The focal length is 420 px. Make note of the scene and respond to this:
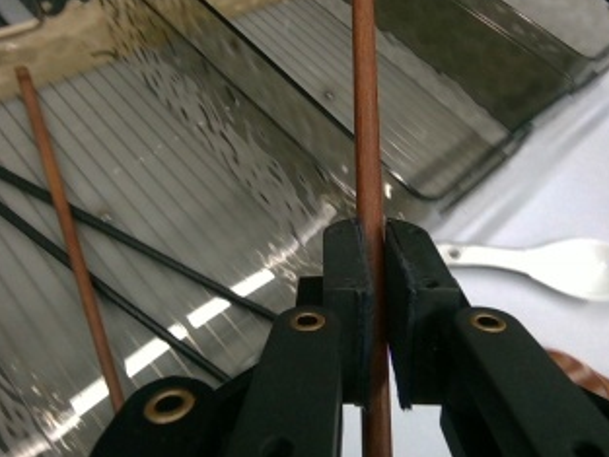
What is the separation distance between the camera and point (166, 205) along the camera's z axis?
25.6cm

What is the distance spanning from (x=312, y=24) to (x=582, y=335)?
313 millimetres

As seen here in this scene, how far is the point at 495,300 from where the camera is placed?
0.826 feet

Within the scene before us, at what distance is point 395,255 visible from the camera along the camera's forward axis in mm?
88

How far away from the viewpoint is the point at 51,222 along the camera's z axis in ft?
0.79

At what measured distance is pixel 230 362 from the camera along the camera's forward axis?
8.52 inches

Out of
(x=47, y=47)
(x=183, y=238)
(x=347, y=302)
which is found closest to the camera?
(x=347, y=302)

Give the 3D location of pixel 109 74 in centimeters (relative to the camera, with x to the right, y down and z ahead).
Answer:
(-13.4, -10.7, 30.2)

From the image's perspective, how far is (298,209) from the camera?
22.9 cm

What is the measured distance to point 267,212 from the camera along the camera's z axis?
261mm

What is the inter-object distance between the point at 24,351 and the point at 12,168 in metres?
0.11

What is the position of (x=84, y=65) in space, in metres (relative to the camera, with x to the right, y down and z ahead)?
(-0.151, -0.113, 0.302)

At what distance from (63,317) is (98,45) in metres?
0.19

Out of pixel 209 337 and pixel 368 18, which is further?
pixel 209 337

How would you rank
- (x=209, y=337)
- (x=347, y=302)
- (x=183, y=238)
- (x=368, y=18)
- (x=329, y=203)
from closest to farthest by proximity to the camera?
(x=347, y=302), (x=368, y=18), (x=329, y=203), (x=209, y=337), (x=183, y=238)

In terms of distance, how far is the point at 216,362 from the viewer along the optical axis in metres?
0.22

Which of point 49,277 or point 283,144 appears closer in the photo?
point 283,144

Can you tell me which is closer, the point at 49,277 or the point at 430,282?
the point at 430,282

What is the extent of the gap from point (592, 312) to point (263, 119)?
235 millimetres

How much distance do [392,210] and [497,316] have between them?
14.1 cm

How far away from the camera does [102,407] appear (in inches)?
7.88

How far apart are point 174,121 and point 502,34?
0.24 meters

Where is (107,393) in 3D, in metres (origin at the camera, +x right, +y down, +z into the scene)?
(-0.091, 0.077, 0.203)
